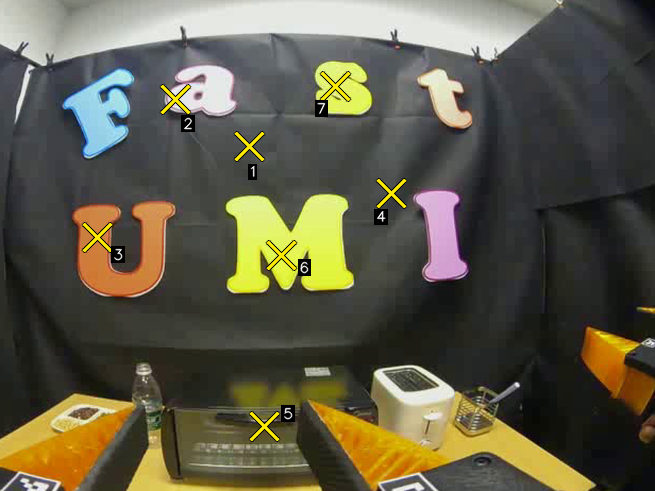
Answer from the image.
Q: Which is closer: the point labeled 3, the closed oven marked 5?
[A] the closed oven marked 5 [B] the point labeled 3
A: A
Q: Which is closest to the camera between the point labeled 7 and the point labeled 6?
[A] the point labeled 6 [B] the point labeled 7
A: A
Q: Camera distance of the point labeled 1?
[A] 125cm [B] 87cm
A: B
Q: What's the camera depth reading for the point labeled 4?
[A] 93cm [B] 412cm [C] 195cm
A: A
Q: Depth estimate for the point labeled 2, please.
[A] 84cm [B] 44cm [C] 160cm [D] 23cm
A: A
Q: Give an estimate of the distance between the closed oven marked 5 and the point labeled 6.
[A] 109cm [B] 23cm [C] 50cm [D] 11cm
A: C
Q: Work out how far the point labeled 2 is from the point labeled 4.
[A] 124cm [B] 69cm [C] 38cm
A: B
